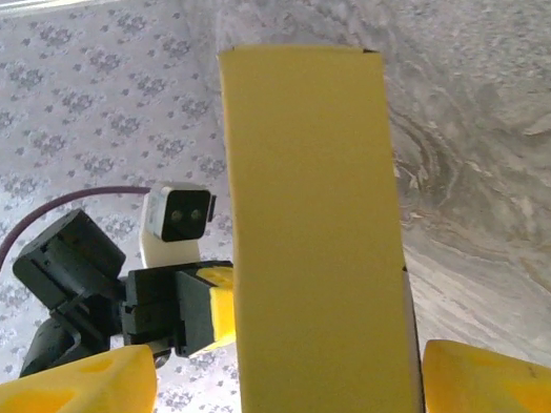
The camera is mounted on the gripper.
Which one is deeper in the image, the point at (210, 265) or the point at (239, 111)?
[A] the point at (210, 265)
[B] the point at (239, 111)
A
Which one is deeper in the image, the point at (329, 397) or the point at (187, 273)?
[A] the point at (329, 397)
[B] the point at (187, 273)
B
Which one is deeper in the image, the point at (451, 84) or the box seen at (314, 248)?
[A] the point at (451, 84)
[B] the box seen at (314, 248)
A
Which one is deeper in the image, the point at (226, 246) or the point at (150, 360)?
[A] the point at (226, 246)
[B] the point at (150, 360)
A
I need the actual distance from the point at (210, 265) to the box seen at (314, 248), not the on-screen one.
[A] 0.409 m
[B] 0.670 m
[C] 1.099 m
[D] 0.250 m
D
